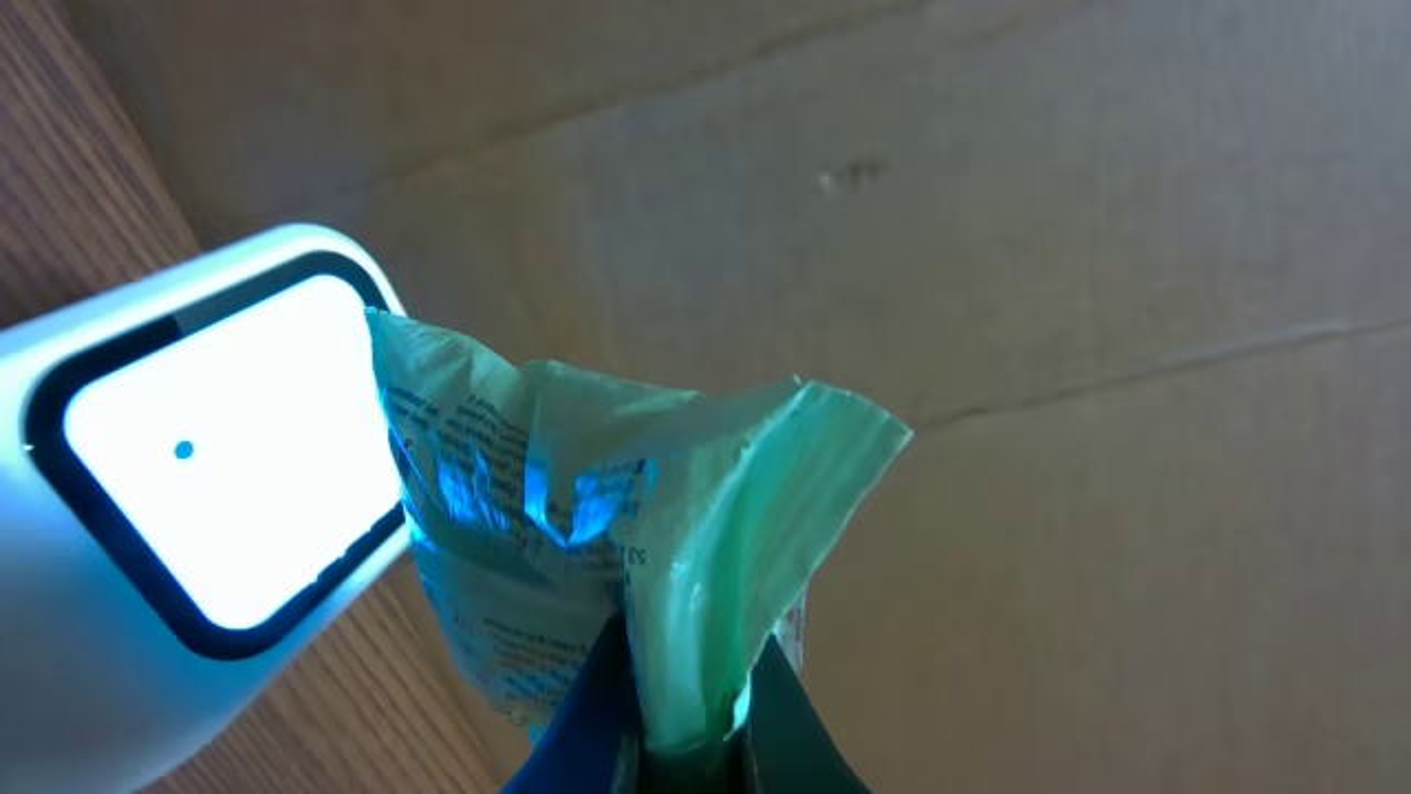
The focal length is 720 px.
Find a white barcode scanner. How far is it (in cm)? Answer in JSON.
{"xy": [203, 528], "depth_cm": 15.0}
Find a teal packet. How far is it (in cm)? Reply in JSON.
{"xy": [569, 526], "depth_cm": 9.1}
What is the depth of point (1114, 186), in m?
0.241
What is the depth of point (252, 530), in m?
0.159
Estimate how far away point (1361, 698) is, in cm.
30.6
